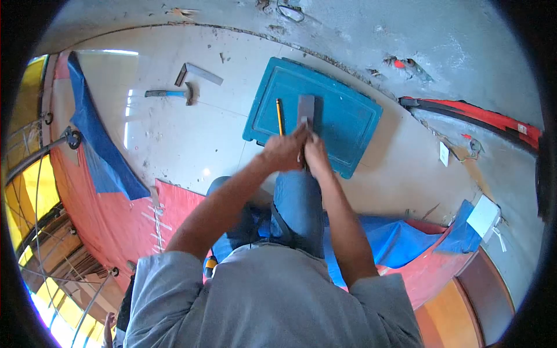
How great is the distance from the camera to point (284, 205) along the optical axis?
566 millimetres

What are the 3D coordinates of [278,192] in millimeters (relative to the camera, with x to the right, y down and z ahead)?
(2, 53, 599)

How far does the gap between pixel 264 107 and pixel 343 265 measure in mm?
499

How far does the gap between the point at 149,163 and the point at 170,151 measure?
0.172 m

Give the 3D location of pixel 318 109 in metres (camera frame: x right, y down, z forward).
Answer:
(0.127, -0.208, 0.517)

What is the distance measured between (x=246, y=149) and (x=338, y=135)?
35.5 cm

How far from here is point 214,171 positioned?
73.5cm

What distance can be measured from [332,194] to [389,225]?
1.967 feet

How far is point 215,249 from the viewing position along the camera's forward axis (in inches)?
20.65

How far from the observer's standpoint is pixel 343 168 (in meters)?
0.596

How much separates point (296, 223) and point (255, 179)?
20.9 cm

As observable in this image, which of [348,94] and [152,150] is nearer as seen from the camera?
[348,94]

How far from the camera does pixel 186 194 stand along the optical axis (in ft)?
2.599

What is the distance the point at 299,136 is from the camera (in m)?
0.467

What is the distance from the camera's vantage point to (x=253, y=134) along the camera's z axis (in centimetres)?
57.6

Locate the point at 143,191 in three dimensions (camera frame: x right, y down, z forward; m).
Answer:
(-0.770, 0.089, 0.809)

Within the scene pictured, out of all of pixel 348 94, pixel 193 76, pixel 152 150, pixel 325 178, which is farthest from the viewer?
pixel 152 150

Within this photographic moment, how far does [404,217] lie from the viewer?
75.1 cm

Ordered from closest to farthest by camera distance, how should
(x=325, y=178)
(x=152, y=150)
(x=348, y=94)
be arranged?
1. (x=325, y=178)
2. (x=348, y=94)
3. (x=152, y=150)

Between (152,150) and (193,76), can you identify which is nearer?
(193,76)

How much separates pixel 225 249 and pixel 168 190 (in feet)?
1.668

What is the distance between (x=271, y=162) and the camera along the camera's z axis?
1.400ft

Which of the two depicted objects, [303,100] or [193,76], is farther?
[193,76]
